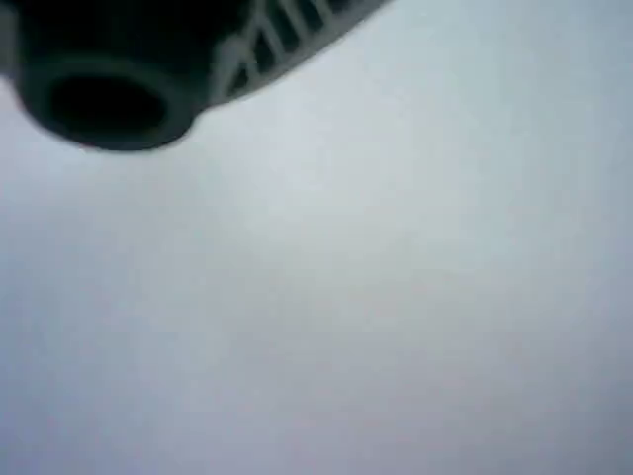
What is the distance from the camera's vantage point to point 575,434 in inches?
7.49

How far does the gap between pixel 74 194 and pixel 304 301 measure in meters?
0.094

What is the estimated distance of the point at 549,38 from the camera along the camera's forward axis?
14.6 centimetres

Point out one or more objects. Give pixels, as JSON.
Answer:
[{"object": "held sleeve", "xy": [105, 105]}]

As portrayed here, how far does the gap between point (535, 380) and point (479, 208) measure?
0.078 metres

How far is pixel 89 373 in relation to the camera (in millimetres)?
188

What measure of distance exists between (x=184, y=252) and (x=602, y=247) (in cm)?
15.6

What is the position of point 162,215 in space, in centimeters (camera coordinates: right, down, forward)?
(-5.5, -0.6, 16.8)

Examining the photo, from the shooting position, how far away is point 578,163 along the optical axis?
6.21 inches

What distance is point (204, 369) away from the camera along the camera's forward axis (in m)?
0.186

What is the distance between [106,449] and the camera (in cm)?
19.8

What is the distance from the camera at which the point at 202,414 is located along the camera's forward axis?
19.2 centimetres

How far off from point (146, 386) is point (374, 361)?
0.095 meters

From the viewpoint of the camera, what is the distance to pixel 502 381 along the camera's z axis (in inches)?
7.22

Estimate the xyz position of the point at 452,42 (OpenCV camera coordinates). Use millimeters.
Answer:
(46, -62, 148)
